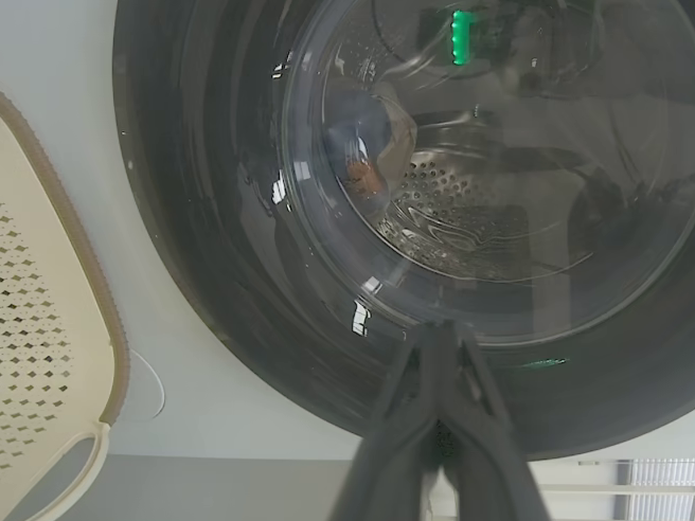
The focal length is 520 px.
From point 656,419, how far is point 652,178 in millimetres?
185

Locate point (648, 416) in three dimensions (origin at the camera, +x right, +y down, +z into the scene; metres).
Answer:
(0.229, 0.121, 0.354)

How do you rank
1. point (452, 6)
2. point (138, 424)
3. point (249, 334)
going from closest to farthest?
point (452, 6)
point (249, 334)
point (138, 424)

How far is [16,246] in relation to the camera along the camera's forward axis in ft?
1.510

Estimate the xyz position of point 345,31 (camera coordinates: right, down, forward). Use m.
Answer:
(0.001, -0.153, 0.356)

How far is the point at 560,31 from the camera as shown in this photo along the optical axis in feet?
1.033

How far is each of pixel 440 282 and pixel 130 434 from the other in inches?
14.95

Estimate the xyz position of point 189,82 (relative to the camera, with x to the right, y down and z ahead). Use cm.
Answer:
(-9.6, -11.1, 35.3)

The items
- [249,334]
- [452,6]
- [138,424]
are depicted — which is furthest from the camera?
[138,424]

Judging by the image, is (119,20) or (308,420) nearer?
(119,20)

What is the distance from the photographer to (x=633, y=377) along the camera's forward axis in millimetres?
355

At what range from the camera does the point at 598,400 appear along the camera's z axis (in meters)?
0.367

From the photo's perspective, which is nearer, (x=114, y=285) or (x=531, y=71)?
(x=531, y=71)

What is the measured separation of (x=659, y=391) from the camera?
1.141 feet

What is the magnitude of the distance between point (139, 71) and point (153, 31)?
1.07 inches

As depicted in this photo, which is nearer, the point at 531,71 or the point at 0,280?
the point at 531,71

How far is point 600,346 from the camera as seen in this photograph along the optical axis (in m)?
0.365

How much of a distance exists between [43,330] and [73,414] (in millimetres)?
77

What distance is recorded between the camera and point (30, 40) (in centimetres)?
40.7

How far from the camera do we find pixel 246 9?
1.087ft

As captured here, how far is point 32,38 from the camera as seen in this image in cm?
40.6

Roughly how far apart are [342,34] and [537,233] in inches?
7.70

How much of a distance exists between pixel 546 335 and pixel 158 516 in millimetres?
584
